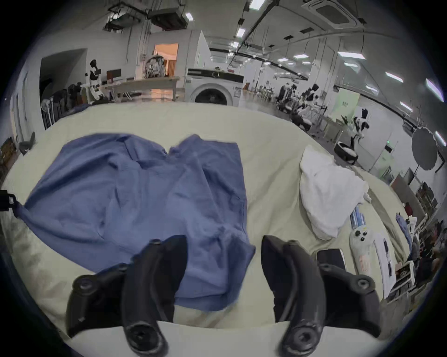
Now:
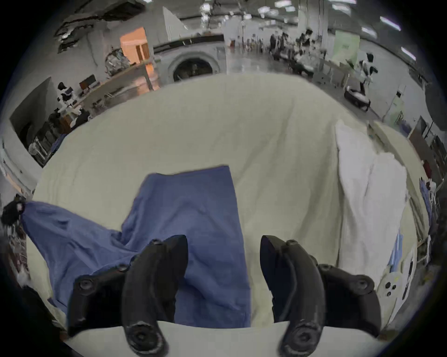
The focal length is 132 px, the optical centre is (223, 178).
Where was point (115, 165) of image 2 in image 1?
[161, 129]
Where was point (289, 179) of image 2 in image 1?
[268, 156]
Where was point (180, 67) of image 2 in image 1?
[201, 94]
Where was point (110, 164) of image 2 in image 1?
[156, 128]
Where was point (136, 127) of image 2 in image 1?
[176, 117]
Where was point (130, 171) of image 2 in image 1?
[176, 133]
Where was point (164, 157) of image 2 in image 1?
[200, 133]
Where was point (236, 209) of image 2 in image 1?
[240, 157]
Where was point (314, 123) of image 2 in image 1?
[289, 143]
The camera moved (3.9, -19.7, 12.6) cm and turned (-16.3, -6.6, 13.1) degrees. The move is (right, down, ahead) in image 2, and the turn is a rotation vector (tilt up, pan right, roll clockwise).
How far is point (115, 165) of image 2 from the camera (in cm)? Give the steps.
In image 1: (161, 129)
Lens distortion: too large to triangulate
Depth by eye: about 23.7 cm
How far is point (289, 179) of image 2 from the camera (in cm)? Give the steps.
In image 1: (268, 156)
Lens distortion: too large to triangulate
Depth by eye: about 19.1 cm
